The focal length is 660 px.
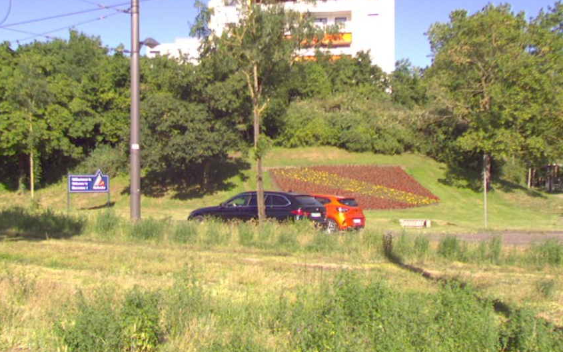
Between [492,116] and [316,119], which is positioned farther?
[316,119]

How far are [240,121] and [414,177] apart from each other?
39.5 ft

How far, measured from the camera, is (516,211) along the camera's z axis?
39439 millimetres

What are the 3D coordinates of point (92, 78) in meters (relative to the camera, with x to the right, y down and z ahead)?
(-13.70, -6.88, 46.95)

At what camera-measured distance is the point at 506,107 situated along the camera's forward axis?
4189cm

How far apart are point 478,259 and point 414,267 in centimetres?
145

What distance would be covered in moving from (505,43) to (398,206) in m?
12.1

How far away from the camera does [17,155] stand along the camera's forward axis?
47.4 meters

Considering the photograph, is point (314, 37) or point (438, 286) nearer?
point (438, 286)

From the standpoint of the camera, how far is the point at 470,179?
44.9 meters

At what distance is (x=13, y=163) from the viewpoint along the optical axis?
4769 cm

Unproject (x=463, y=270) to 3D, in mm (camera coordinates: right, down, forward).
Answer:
(3061, 1566, 11738)

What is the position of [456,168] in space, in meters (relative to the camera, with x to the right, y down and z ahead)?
(11.76, -0.49, 46.85)

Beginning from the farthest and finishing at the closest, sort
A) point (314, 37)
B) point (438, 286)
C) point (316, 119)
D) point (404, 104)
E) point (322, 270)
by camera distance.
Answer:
point (404, 104) → point (316, 119) → point (314, 37) → point (322, 270) → point (438, 286)

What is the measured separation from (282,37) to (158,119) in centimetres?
2158

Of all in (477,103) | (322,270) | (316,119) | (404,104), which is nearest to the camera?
(322,270)

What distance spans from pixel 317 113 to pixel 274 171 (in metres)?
7.44

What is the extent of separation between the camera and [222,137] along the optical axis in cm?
3696

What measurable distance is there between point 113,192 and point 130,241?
28913 mm

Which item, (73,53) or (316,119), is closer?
(316,119)

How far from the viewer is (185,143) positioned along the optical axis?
35.4m

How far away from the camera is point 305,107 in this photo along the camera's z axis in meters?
50.4

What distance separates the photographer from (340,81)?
189 ft
